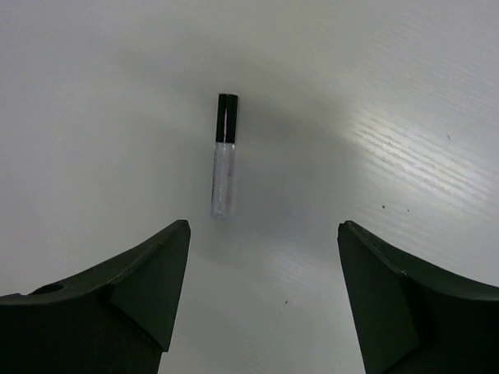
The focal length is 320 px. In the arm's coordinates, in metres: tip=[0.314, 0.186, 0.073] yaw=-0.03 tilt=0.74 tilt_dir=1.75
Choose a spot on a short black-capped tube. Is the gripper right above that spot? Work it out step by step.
Short black-capped tube: pixel (224, 156)
Spot straight below the gripper: (287, 194)
Offset right in the image ≈ -0.044 m
Offset up in the image ≈ 0.029 m
Image right, in the arm's axes = (cos(yaw), sin(yaw)) = (cos(-0.03), sin(-0.03)) = (1.000, -0.030)
Image up, in the arm's axes = (-sin(yaw), cos(yaw)) = (0.030, 1.000)
Move = offset right * image right + offset up * image up = -0.044 * (1.000, -0.030) + 0.029 * (0.030, 1.000) = (-0.043, 0.030) m
Goal = tip + move = (0.314, 0.186) + (-0.043, 0.030) = (0.271, 0.216) m
Distance to move = sqrt((-0.043)^2 + 0.030^2) = 0.052 m
Lined up (within 0.02 m)? 0.052 >= 0.02, so no
